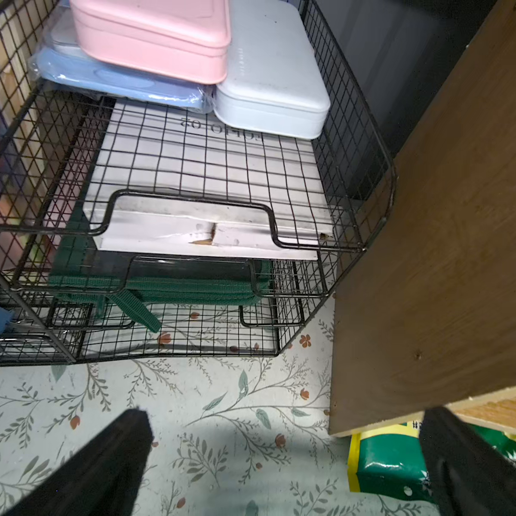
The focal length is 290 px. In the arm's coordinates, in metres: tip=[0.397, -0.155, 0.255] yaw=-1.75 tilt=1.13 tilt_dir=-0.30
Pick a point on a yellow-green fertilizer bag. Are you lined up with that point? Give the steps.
Yellow-green fertilizer bag: at (386, 463)
Where the gripper would land, going straight down: (222, 468)
Error right in the picture ≈ 0.161 m
Error up in the picture ≈ 0.003 m
Picture right, in the arm's axes = (cos(yaw), sin(yaw)) = (cos(-1.75), sin(-1.75)) = (-0.178, -0.984)
Picture up, in the arm's axes = (-sin(yaw), cos(yaw)) = (0.984, -0.178)
Move = error right * picture right + error up * picture up = 0.161 * (-0.178, -0.984) + 0.003 * (0.984, -0.178) = (-0.026, -0.159) m
Goal = tip + move = (0.397, -0.155) + (-0.026, -0.159) = (0.371, -0.314) m
Distance to move = sqrt((-0.026)^2 + (-0.159)^2) = 0.161 m
Lined up (within 0.02 m)? 0.161 >= 0.02, so no
